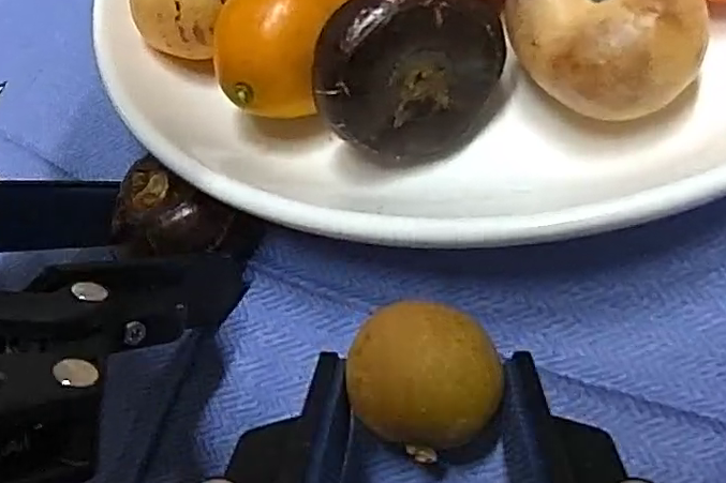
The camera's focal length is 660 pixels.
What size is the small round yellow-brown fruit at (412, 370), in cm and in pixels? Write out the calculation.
True size ≈ 2.9 cm
Edges: (355, 337), (495, 419)
Size in pixels = √((495 - 355)² + (419 - 337)²) = 162 px
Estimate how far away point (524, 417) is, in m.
0.100
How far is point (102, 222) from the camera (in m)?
0.167
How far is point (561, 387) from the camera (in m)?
0.130
